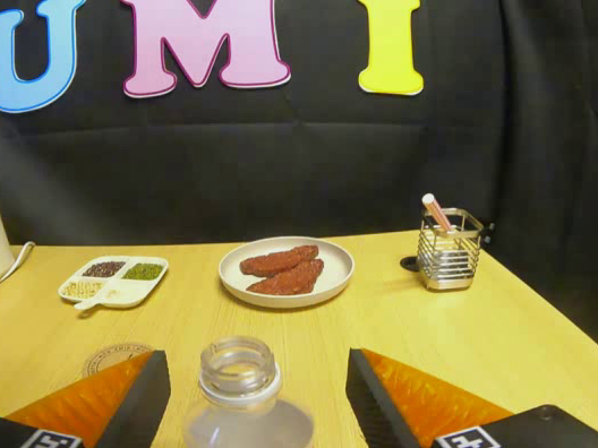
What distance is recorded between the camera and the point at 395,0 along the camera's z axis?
2.213ft

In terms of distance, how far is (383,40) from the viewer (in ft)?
2.309

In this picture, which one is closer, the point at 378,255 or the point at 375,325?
the point at 375,325

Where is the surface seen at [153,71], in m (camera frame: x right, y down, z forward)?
(-0.294, -0.357, 0.658)

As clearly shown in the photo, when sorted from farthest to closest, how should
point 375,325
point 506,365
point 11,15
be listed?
point 11,15
point 375,325
point 506,365

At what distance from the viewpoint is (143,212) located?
0.758 metres

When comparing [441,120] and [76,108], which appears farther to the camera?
[441,120]

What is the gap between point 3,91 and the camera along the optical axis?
1.983ft

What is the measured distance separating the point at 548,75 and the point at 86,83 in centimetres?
105.4

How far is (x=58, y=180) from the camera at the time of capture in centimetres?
70.3

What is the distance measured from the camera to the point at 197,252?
0.654 m

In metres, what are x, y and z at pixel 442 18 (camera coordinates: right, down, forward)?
(0.354, -0.546, 0.703)

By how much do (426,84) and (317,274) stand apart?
55.8 centimetres

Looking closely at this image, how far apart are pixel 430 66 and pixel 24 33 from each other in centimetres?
95.3

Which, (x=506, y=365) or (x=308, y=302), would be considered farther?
(x=308, y=302)

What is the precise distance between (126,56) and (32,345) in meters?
0.649

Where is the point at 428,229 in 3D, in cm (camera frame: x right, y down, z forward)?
(18.9, 1.0, 51.8)

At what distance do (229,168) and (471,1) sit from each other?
0.777m

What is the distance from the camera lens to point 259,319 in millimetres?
448

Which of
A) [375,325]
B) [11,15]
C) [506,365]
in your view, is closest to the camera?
[506,365]

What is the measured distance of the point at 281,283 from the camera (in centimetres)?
51.3

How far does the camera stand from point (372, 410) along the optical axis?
0.112 m

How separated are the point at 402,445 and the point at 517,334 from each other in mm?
378
